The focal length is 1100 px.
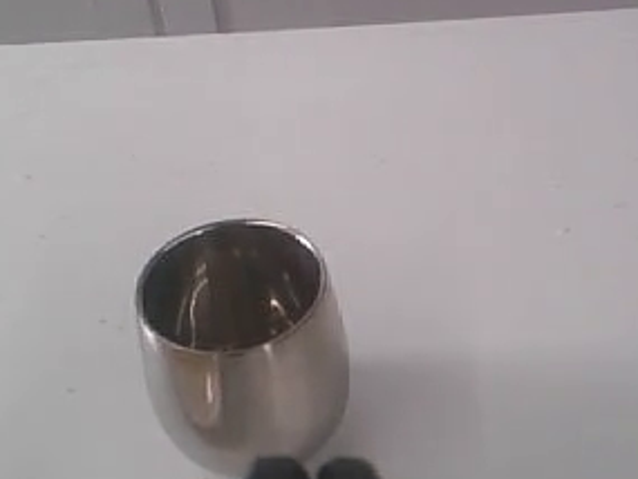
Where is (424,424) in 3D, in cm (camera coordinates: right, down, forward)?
(4.0, 7.1, 42.3)

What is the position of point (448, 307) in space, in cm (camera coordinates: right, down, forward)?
(5.5, 2.9, 47.0)

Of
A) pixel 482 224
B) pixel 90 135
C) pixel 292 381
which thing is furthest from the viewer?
pixel 90 135

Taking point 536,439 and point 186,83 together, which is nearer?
point 536,439

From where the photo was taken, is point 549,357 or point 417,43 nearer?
point 549,357

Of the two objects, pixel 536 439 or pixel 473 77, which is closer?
pixel 536 439

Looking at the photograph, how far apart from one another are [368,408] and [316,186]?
0.144 meters

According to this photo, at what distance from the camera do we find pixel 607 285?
0.473 meters

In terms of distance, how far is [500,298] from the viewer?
47.1 centimetres

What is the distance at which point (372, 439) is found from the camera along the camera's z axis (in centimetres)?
41.9

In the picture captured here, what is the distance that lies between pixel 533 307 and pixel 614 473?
0.288ft

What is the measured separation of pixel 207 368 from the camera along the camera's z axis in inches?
14.06

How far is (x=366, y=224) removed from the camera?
514 mm

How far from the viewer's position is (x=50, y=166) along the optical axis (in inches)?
22.46

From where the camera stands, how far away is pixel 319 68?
62.2 centimetres

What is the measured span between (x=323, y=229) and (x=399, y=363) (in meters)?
0.093

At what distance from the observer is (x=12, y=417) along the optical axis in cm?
44.2

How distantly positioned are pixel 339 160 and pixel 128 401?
6.97 inches

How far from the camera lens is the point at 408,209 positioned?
20.54 inches

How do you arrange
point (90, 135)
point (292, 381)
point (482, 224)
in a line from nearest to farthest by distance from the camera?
point (292, 381), point (482, 224), point (90, 135)

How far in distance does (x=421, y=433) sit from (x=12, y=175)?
27.0 centimetres

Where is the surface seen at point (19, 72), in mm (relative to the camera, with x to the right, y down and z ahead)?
(-176, -98, 645)

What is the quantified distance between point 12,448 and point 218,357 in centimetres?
12.3
